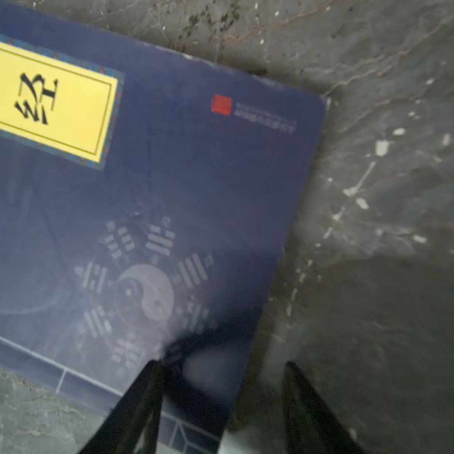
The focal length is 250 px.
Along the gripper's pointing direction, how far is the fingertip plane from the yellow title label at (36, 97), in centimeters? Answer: 5.3 cm
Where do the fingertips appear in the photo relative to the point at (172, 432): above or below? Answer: above
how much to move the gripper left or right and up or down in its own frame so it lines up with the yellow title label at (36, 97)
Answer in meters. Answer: 0.072 m left / 0.085 m up
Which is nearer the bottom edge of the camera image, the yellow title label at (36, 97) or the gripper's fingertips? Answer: the gripper's fingertips
